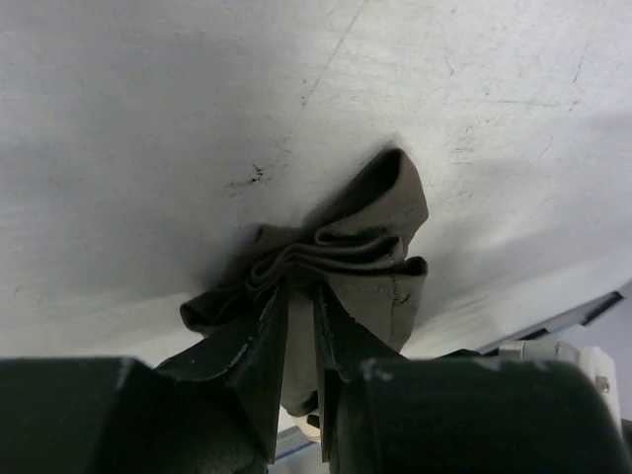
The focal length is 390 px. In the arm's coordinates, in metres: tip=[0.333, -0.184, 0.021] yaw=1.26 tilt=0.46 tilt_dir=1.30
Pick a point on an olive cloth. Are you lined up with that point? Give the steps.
Olive cloth: pixel (354, 251)
Going straight down, the gripper lands at: (300, 286)
Gap right in the image ≈ 0.021 m
Gap up in the image ≈ 0.013 m
Image right, in the arm's axes = (cos(yaw), sin(yaw)) = (cos(1.26), sin(1.26)) = (0.306, 0.952)
Image up, in the arm's axes = (-sin(yaw), cos(yaw)) = (-0.952, 0.306)
Move = gap right · image right + gap up · image up = 0.021 · (0.306, 0.952) + 0.013 · (-0.952, 0.306) = (-0.006, 0.024) m
New position = tip + move = (0.333, -0.184) + (-0.006, 0.024) = (0.327, -0.160) m
Distance to move = √((-0.006)² + 0.024²) = 0.025 m
Lined up (within 0.02 m)? 0.025 ≥ 0.02, so no
